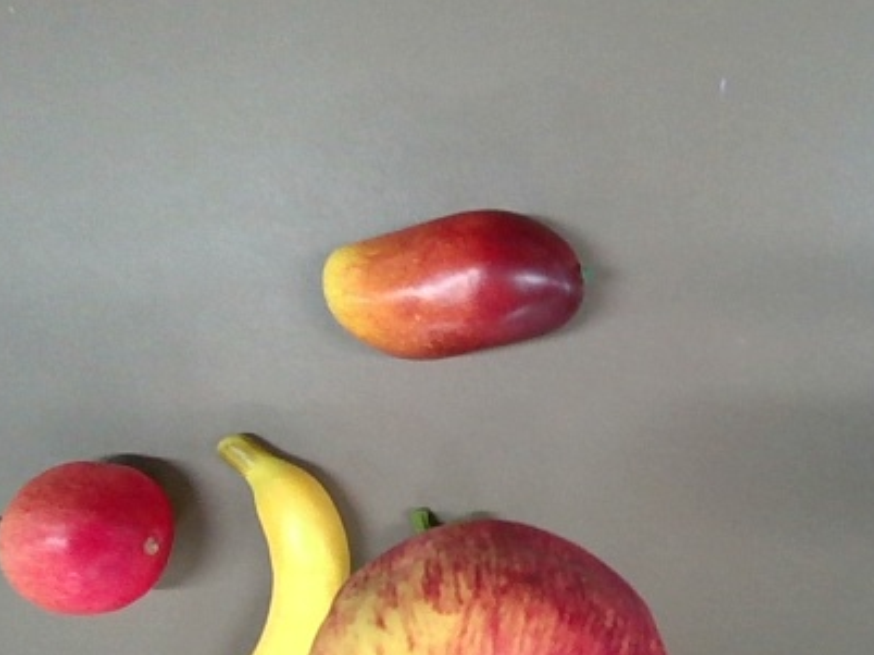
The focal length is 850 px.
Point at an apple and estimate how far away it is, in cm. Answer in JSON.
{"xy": [481, 653], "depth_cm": 13.0}
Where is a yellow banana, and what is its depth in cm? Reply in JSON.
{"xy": [290, 566], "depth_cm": 42.6}
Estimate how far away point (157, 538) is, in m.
0.421
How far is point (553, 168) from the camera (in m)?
0.414
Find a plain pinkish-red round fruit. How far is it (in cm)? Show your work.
Pixel: (83, 534)
Endpoints: (85, 462), (85, 614)
Span in the image = 614 − 462 = 152 px
Real span ≈ 7.5 cm
Depth = focal length × real span / span in the image = 850 × 7.5 / 152 = 41.9 cm
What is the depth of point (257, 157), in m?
0.419
